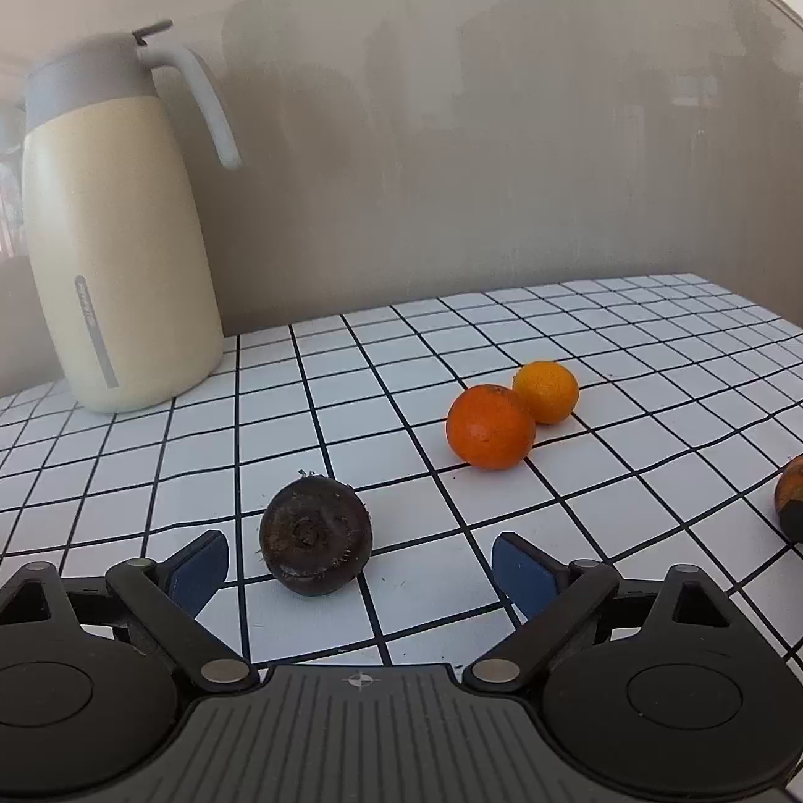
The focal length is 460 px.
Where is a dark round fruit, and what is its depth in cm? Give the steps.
Pixel: (315, 536)
Edge pixels: (285, 487), (345, 584)
Span in pixels = √((345 − 285)² + (584 − 487)²) = 114 px
Real span ≈ 4.2 cm
Distance from the camera = focal length × real span / span in pixels = 460 × 4.2 / 114 = 16.9 cm
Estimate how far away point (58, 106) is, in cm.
19.2
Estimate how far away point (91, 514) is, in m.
0.215
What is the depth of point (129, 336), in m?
0.272
